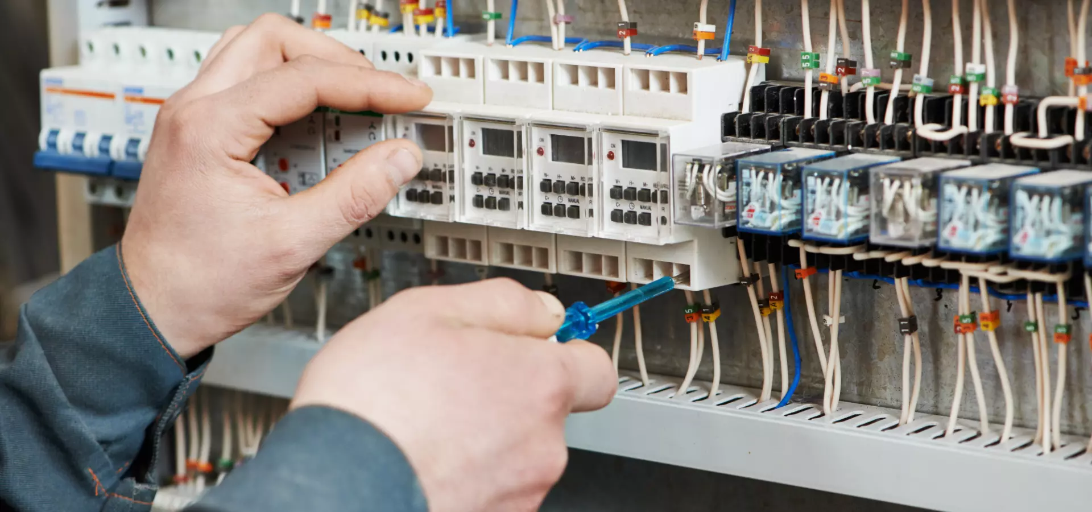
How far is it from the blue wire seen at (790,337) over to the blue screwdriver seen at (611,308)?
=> about 4.3 inches
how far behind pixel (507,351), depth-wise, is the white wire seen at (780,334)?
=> about 6.2 inches
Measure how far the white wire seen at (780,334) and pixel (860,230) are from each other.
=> about 3.4 inches
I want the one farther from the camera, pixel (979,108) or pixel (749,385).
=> pixel (749,385)
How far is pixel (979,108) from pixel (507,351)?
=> about 8.4 inches
